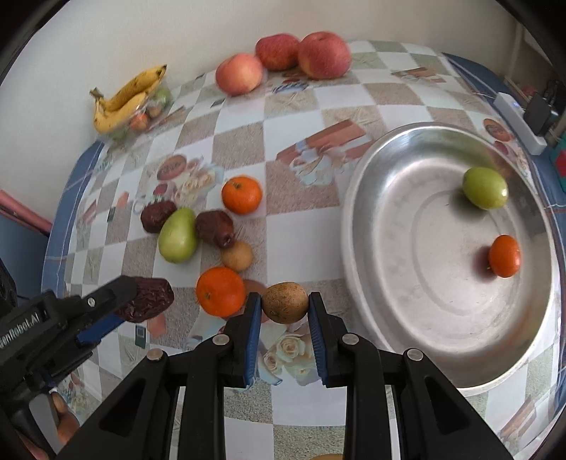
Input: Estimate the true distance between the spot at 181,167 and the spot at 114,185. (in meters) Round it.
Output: 0.17m.
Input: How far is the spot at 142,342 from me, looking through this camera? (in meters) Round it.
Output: 0.18m.
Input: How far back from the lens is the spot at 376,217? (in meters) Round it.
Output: 0.16m.
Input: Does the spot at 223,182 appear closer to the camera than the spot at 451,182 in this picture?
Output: No.
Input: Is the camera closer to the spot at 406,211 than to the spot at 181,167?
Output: Yes.
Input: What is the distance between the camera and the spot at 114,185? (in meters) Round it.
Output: 0.28m.
